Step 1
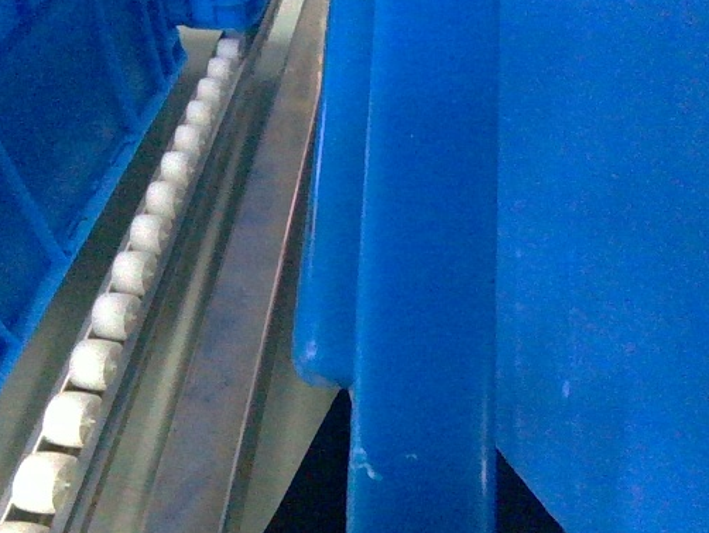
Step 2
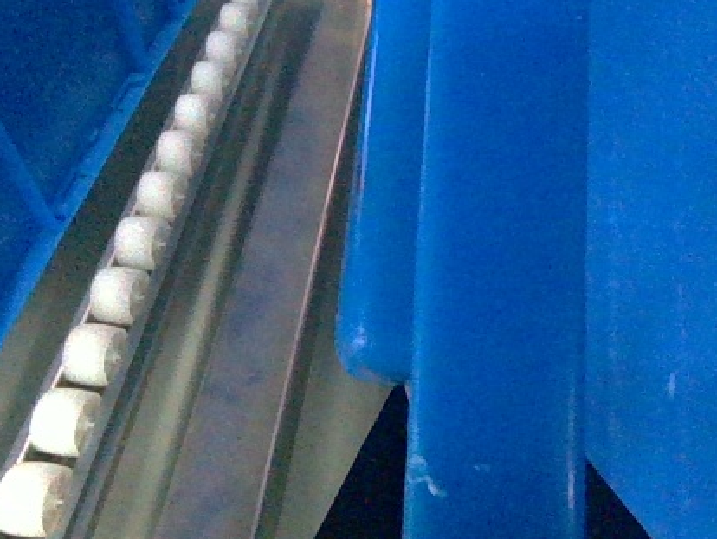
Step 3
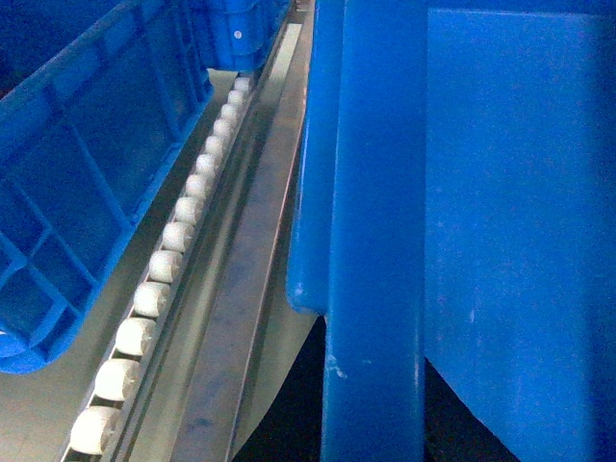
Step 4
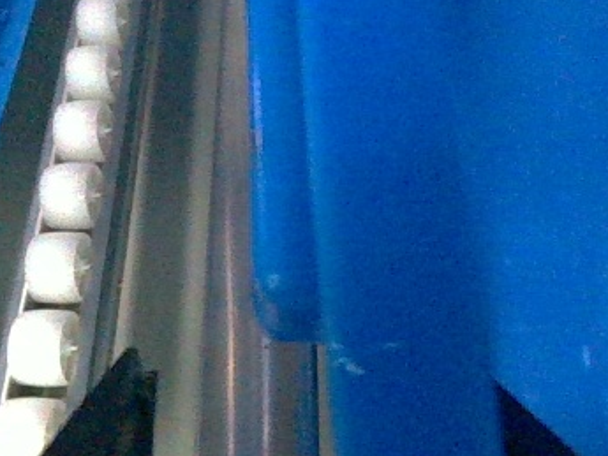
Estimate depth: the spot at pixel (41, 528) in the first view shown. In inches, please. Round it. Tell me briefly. Somewhere near 11 inches.
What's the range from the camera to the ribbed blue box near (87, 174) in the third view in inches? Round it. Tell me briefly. Somewhere near 12 inches.
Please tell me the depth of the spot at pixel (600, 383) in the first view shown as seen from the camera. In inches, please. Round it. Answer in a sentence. I'd say 8 inches.
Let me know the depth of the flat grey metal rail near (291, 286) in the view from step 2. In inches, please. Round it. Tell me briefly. Estimated at 13 inches.
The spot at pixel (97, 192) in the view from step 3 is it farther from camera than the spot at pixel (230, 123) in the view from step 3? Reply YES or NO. NO
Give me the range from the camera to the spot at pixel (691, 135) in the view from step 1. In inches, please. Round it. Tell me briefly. 9 inches from the camera.
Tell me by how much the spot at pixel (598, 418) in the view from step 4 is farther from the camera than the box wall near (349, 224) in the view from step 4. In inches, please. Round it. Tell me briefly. Something like 6 inches.
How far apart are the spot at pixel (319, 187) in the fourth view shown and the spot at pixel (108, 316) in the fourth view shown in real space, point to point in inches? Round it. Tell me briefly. approx 9 inches
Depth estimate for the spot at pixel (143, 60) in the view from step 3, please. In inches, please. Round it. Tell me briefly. 14 inches, roughly.
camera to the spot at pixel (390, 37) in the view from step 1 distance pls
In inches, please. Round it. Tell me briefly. Approximately 3 inches.
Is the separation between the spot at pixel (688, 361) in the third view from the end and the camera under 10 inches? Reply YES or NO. YES
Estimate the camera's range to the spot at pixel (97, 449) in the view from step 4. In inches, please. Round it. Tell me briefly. 3 inches, roughly.
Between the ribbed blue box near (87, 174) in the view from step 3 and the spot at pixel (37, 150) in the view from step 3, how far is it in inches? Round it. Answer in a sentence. It comes to 2 inches.
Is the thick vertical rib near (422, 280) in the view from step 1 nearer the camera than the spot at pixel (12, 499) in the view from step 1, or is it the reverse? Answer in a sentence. The thick vertical rib near (422, 280) in the view from step 1 is nearer.
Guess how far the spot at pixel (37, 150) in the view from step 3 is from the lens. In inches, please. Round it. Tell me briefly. Looks like 10 inches.
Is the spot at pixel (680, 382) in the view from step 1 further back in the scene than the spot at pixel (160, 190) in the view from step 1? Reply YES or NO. NO
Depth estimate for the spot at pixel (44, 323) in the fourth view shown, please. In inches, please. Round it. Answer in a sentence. It's 10 inches away.
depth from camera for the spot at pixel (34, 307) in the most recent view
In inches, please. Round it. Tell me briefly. Depth: 11 inches.
